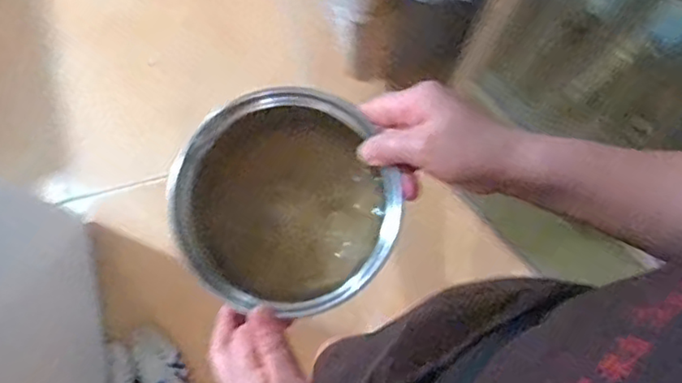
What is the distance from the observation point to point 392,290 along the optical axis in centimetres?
136.1

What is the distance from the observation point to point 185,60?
5.325 feet

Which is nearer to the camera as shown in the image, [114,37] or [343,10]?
[343,10]

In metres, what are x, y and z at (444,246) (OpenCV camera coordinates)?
(0.223, 0.118, 1.348)

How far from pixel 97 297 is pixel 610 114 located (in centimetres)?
107.1

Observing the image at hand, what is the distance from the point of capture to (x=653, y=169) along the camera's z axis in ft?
1.384

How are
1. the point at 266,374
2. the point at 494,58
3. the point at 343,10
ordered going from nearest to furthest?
the point at 266,374
the point at 494,58
the point at 343,10

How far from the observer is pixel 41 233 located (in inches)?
49.56

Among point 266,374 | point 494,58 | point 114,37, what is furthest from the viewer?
point 114,37

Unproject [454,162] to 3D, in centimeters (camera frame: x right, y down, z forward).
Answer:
(7.5, -1.9, 41.3)

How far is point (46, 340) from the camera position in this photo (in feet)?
4.010

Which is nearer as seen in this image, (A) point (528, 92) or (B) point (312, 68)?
(A) point (528, 92)

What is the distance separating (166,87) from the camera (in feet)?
5.318

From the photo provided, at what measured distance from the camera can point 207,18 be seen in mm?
1610

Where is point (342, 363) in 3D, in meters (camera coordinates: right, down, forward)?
(0.002, 0.228, 0.827)

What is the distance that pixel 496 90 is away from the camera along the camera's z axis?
96.9 centimetres

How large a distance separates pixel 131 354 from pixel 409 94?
3.518 ft

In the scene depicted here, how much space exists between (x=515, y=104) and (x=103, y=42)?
3.517ft

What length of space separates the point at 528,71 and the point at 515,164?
22.46 inches

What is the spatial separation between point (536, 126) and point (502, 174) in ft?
1.998

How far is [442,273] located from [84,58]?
3.326 feet

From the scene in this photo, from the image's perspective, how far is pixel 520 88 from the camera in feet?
3.126

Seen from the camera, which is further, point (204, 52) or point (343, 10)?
point (204, 52)
